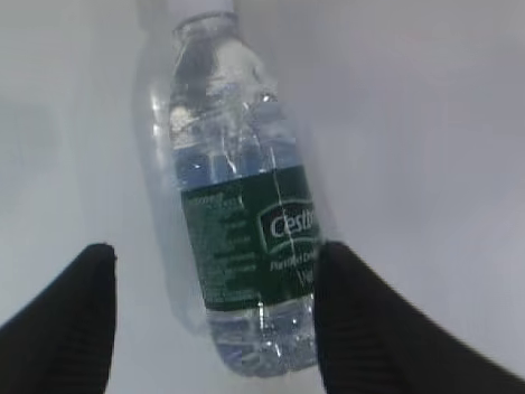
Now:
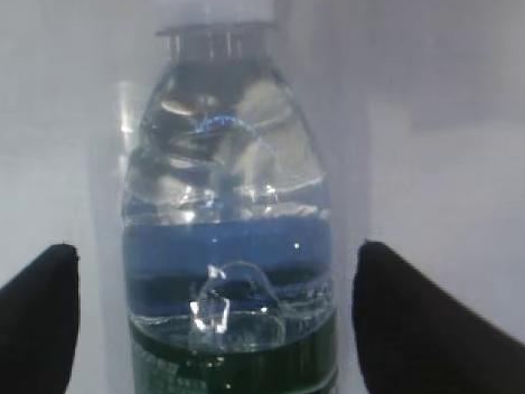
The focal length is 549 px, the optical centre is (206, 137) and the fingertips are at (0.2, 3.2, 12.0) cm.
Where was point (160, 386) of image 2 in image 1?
[214, 213]
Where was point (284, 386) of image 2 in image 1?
[284, 194]
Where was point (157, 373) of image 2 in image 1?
[210, 206]
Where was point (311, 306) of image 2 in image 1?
[287, 146]
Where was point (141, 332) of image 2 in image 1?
[191, 190]
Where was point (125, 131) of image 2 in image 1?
[155, 109]
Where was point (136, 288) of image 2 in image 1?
[181, 162]
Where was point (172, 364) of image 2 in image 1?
[218, 194]
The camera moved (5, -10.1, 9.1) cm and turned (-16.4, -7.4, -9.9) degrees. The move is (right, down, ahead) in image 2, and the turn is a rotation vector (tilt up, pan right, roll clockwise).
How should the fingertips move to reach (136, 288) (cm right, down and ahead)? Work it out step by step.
Same point in image 1: (181, 162)
Lens distortion: small
Without the rotation = (181, 162) rotated by (16.4, 7.4, 9.9) degrees = (262, 4)
Shift in y = 4 - 288 = -284 px
Pixels from centre = 4 - 137 = -133 px
Depth = (focal length * move down - pixels from centre * move ahead) / shift = (549 * (-10.1) - (-133) * 9.1) / (-284) = (-5544.9 - (-1210.3)) / (-284) = -4334.6 / (-284) = 15.3 cm
Right of the camera = (x - centre x) * depth / focal length = (136 - 206) * 15.3 / 549 = -2.0 cm
Down from the camera = (y - centre y) * depth / focal length = (288 - 137) * 15.3 / 549 = 4.2 cm
From the fingertips = (right, down, depth) - fingertips = (-2.0, 4.2, 15.3) - (0.2, 3.2, 12.0) = (-2.2, 1.0, 3.3) cm
Between the fingers? no
